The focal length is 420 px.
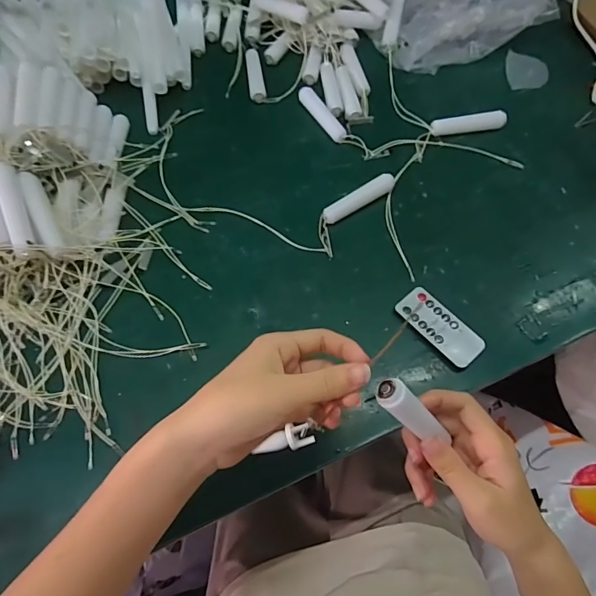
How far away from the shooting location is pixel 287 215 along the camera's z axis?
18.35 inches

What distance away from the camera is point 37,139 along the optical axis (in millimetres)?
424

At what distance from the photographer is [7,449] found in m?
0.354

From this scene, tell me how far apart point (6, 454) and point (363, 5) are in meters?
0.682

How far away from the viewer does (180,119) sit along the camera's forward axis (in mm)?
540

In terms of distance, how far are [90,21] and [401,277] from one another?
1.585 ft

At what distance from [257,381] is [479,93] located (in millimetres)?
526

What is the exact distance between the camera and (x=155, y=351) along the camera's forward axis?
0.397 m

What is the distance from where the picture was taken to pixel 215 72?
1.904 ft

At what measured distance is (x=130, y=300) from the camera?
16.46 inches

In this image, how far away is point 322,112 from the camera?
53.2 cm

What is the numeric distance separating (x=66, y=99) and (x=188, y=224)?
0.188m

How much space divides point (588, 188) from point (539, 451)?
1.247 feet

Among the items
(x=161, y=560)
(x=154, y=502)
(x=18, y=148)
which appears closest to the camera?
(x=154, y=502)

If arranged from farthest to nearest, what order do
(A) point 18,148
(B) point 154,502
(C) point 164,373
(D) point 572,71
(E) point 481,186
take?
(D) point 572,71, (E) point 481,186, (A) point 18,148, (C) point 164,373, (B) point 154,502

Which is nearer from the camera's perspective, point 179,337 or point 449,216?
point 179,337

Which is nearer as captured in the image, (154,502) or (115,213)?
(154,502)

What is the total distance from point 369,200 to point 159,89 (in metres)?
0.289

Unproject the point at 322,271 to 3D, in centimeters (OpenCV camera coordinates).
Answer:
(2.5, -2.7, 43.3)

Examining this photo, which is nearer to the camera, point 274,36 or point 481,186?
point 481,186

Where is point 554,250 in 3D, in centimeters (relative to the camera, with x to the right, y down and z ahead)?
(27.4, -5.1, 44.9)

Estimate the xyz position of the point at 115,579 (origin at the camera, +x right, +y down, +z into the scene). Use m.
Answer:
(-0.113, 0.175, 0.261)

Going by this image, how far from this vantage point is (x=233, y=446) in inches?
10.06
